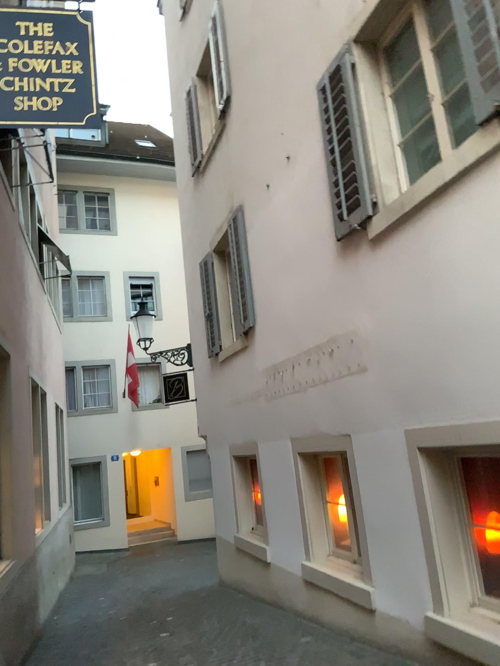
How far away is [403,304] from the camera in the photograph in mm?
3703

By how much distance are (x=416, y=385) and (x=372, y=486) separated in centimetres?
102

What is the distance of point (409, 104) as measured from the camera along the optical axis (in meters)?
3.96

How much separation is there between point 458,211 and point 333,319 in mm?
1645

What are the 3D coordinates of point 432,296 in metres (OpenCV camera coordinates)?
(1.13, -0.18, 3.41)

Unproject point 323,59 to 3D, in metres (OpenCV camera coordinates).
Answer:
(0.61, -2.19, 4.58)

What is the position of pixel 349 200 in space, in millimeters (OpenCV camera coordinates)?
(761, -955, 4227)

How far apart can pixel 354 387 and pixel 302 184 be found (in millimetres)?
1881

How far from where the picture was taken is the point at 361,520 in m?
4.41

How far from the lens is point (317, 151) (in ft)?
15.4

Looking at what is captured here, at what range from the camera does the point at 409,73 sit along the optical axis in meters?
3.95

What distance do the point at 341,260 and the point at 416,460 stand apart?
1684 millimetres

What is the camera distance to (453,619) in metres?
3.41

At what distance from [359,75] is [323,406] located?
106 inches

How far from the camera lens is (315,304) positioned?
16.0ft

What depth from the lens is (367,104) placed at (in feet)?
13.5

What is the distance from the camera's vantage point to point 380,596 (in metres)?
4.13
